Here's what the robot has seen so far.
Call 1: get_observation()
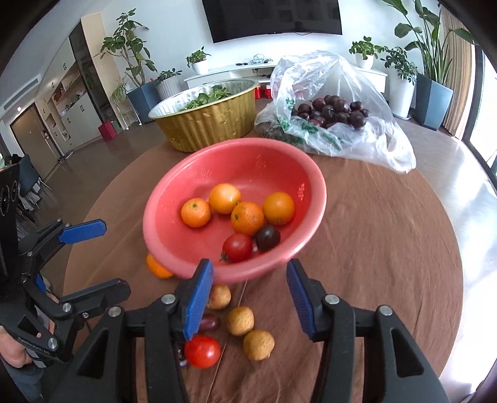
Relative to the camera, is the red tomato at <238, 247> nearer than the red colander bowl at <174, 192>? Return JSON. {"value": true}
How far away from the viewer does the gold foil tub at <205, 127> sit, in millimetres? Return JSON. {"value_mm": 305}
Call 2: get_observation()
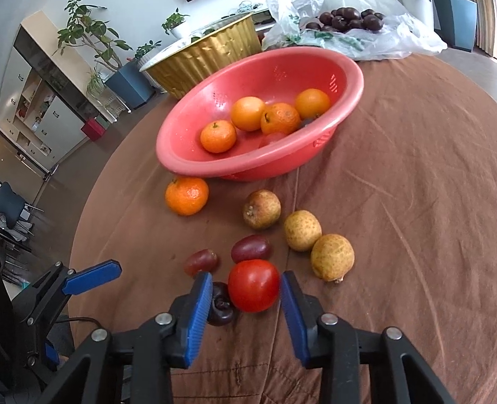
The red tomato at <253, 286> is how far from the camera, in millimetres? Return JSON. {"value_mm": 116}
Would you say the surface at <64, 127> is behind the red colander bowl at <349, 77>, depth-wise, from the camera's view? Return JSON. {"value": true}
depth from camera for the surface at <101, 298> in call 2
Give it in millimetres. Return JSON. {"value_mm": 194}
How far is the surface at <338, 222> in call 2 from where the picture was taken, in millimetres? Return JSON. {"value_mm": 144}
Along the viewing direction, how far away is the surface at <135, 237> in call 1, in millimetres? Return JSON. {"value_mm": 246}
